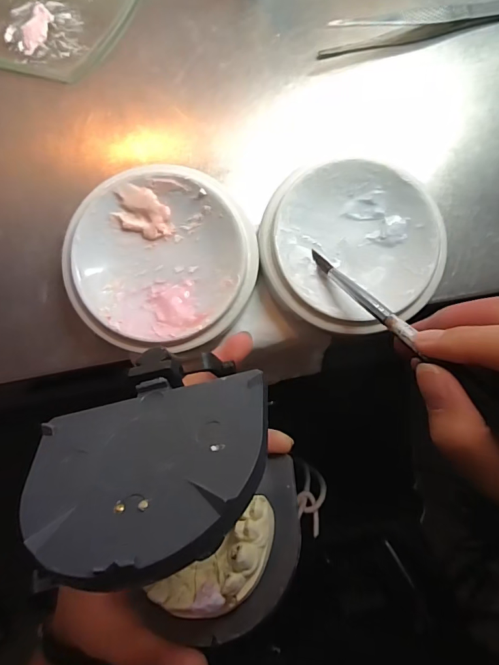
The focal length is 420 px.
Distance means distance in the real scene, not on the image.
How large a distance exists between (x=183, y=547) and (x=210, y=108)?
0.217 meters

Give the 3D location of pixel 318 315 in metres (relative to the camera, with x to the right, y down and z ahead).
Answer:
(0.033, -0.008, 0.202)

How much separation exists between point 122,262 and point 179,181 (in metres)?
0.048

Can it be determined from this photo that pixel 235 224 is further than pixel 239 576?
Yes

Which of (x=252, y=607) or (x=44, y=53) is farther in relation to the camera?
(x=44, y=53)

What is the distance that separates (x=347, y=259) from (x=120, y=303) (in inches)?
4.49

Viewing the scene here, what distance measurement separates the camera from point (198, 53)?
0.761 ft

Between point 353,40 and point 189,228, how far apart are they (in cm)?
14.3

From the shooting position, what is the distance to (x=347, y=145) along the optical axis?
231 mm

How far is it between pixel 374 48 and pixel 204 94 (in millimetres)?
99

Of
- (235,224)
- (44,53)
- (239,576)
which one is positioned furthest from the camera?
(44,53)

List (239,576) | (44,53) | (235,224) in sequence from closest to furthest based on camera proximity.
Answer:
(239,576), (235,224), (44,53)

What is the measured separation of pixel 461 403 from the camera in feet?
0.481

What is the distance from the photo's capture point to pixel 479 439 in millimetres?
144

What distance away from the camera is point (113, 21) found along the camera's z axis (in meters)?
0.231

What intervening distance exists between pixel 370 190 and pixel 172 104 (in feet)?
0.381

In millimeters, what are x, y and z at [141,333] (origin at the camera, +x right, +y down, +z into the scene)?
(-50, 0, 196)

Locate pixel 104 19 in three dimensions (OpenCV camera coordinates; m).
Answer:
(-0.079, -0.170, 0.230)

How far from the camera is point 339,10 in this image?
0.237 meters

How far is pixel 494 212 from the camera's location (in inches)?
9.08

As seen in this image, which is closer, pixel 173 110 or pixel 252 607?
pixel 252 607

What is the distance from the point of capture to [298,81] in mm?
233

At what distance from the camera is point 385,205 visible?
21.2 cm
